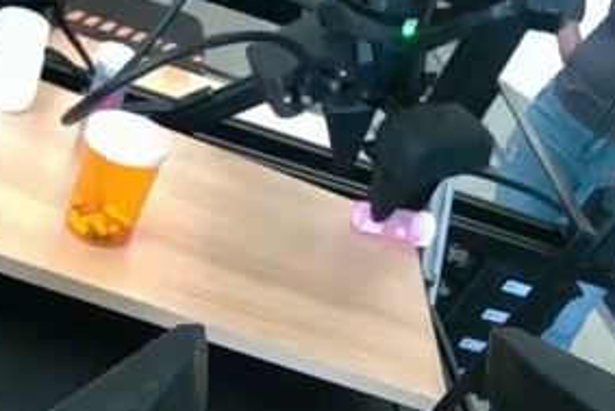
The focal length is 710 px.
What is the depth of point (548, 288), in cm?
72.1
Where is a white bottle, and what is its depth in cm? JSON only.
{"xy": [22, 27], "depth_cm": 44.5}
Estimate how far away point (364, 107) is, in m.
0.442
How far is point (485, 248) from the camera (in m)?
0.684
